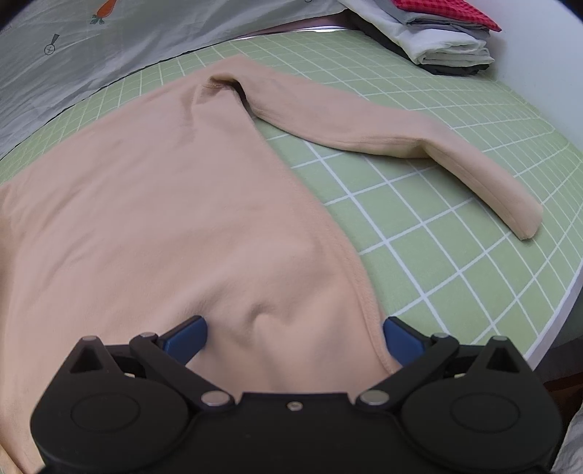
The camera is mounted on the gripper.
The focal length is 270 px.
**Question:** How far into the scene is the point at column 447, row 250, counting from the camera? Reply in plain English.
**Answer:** I'd estimate 17.9 centimetres.

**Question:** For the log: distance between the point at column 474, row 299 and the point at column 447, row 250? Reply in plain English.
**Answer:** Approximately 4.2 centimetres.

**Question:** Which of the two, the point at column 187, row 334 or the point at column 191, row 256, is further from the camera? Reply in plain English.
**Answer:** The point at column 191, row 256 is the farther one.

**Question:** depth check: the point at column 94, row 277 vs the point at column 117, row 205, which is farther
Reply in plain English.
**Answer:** It's the point at column 117, row 205.

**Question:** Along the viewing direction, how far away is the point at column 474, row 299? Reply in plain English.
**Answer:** 16.0 centimetres or so.

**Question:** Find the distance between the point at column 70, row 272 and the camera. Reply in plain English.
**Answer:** About 16.1 centimetres from the camera.

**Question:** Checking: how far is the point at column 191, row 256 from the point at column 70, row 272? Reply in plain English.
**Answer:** 11.2 centimetres

